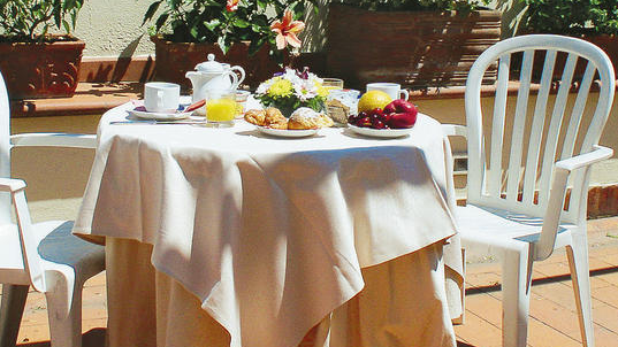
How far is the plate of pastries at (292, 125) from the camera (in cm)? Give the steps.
Edge pixels: (245, 121), (330, 120)
True span ≈ 22.8 cm
Span in pixels = √((330 - 245)² + (121 - 120)²) = 85 px
Focal length ≈ 930 px
Depth = focal length · true span / span in pixels = 930 · 22.8 / 85 = 249.5 cm
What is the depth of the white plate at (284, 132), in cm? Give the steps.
Edge pixels: (256, 130), (320, 133)
True span ≈ 16.7 cm
Span in pixels = √((320 - 256)² + (133 - 130)²) = 64 px
Depth = focal length · true span / span in pixels = 930 · 16.7 / 64 = 242.7 cm
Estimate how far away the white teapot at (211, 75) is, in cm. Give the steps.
Edge pixels: (190, 82), (243, 69)
True span ≈ 16.7 cm
Span in pixels = √((243 - 190)² + (82 - 69)²) = 55 px
Depth = focal length · true span / span in pixels = 930 · 16.7 / 55 = 282.4 cm
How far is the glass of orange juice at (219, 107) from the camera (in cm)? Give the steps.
Edge pixels: (221, 94), (221, 126)
True span ≈ 8.9 cm
Span in pixels = 126 - 94 = 32 px
Depth = focal length · true span / span in pixels = 930 · 8.9 / 32 = 258.7 cm
